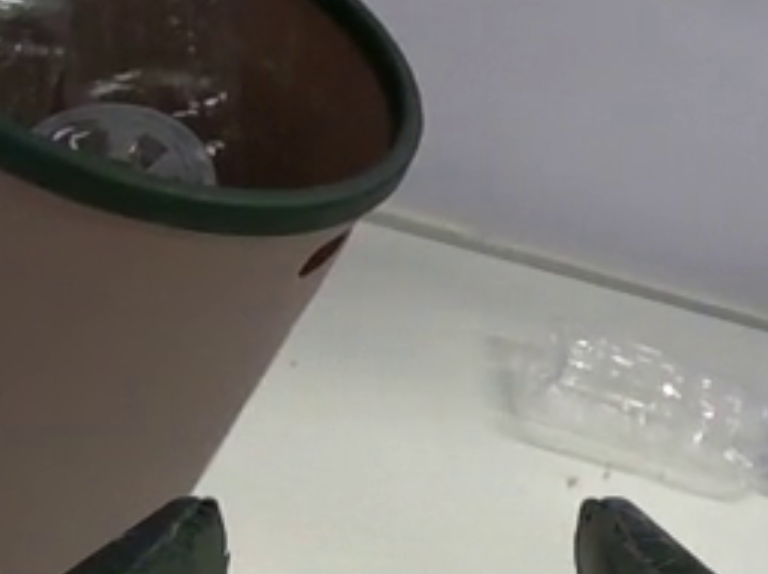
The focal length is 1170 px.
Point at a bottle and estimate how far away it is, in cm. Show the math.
Pixel: (596, 399)
Edges: (644, 473), (678, 362)
Span in the image = √((678 - 644)² + (473 - 362)²) = 116 px
Real span ≈ 7.5 cm
Depth = focal length · real span / span in the image = 1170 · 7.5 / 116 = 75.6 cm
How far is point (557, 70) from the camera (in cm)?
78.7
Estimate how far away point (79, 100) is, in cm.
40.8
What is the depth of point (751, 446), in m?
0.769
